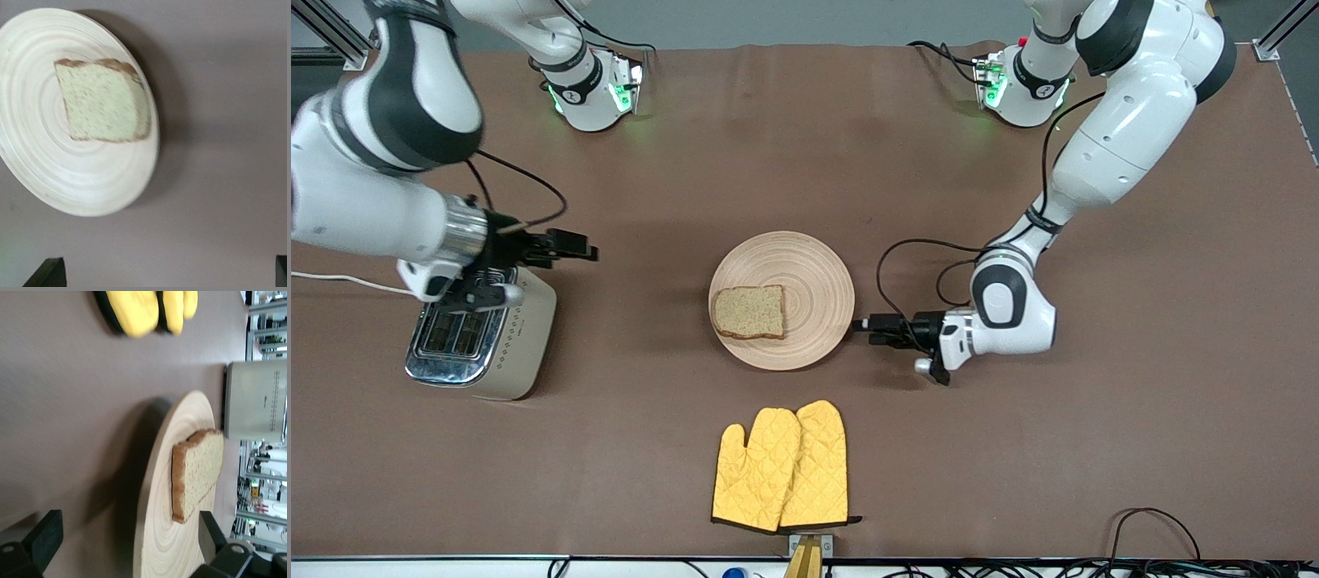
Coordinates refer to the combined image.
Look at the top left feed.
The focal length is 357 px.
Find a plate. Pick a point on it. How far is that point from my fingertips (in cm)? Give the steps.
Where the fingertips would meet: at (171, 262), depth: about 16.4 cm
Plate: at (36, 159), depth: about 56.3 cm
Ahead = object depth - fingertip depth = 56.3 - 16.4 = 39.9 cm
Right of the fingertips: about -24.0 cm
Down from the fingertips: about -1.8 cm
Straight-line distance = sqrt(ahead^2 + right^2 + down^2) = sqrt(39.9^2 + (-24.0)^2 + (-1.8)^2) = 46.6 cm
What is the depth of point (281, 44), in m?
0.404
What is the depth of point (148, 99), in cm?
43.8
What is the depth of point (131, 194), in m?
0.504
